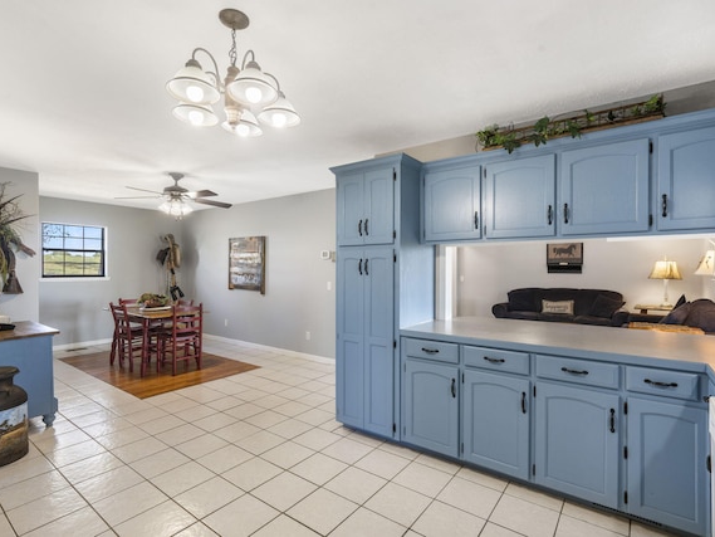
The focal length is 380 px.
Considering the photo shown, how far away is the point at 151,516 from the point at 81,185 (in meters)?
4.70

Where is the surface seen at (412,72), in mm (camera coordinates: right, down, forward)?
(319, -1131, 2197)

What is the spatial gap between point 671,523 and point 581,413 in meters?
0.61

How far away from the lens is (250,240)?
6.35m

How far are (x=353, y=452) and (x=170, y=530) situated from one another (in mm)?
1295

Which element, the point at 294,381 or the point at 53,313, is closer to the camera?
the point at 294,381

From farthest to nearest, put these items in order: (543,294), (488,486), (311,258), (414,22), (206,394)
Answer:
(543,294) > (311,258) > (206,394) > (488,486) > (414,22)

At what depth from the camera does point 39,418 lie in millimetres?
3434

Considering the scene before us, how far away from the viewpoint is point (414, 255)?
120 inches

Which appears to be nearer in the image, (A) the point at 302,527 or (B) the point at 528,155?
(A) the point at 302,527

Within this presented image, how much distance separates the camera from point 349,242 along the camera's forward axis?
3172 millimetres

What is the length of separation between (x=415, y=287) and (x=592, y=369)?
1326 mm

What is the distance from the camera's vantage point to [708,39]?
1.86 metres

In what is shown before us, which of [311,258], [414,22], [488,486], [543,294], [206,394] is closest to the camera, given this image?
[414,22]

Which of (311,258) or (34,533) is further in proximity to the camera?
(311,258)

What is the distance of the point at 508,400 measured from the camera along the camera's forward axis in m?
2.40

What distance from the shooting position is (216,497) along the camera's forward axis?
7.43ft

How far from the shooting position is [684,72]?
2.17 metres

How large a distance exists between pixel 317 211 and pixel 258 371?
2.36 m

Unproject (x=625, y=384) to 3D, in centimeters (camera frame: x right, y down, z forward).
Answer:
(144, 62, 205)

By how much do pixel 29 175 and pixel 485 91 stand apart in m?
4.97

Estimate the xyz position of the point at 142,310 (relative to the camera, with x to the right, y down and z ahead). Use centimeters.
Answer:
(-286, 55, 504)

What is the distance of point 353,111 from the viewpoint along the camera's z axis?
2727mm
